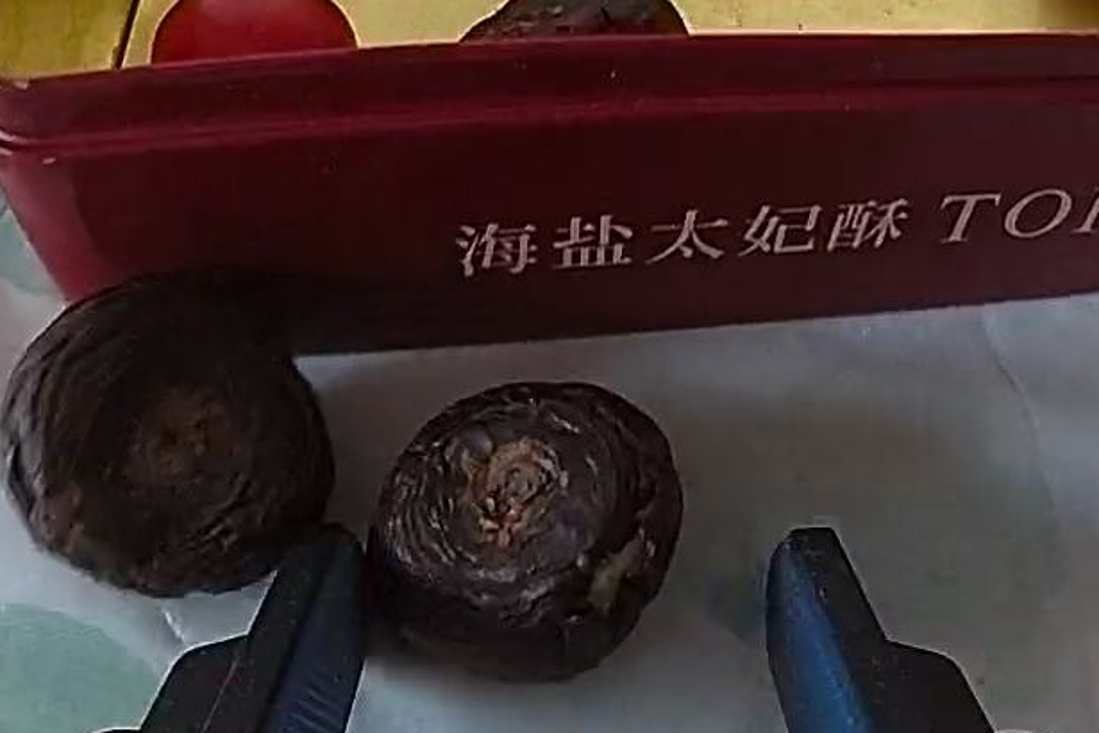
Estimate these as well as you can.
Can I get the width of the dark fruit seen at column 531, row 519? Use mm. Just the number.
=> 31
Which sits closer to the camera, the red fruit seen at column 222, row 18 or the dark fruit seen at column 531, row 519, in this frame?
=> dark fruit
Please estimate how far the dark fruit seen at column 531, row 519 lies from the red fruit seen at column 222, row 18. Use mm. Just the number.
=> 85
